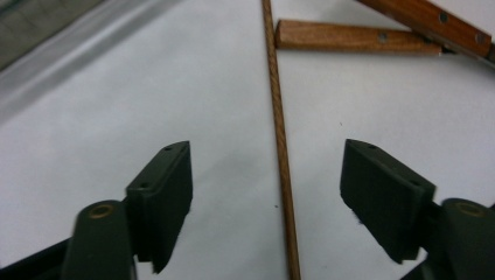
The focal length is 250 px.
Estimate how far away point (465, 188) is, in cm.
16.1
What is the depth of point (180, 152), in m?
0.088
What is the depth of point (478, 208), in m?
0.065
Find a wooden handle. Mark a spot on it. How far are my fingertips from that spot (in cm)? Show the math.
Where the fingertips would meet: at (269, 157), depth ≈ 11.4 cm
Wooden handle: at (301, 35), depth ≈ 14.5 cm
Ahead = object depth - fingertip depth = 14.5 - 11.4 = 3.1 cm
Right of the fingertips ≈ 2.2 cm
Down from the fingertips ≈ -6.8 cm
Total distance = √(ahead² + right² + down²) = √(3.1² + 2.2² + (-6.8)²) = 7.8 cm
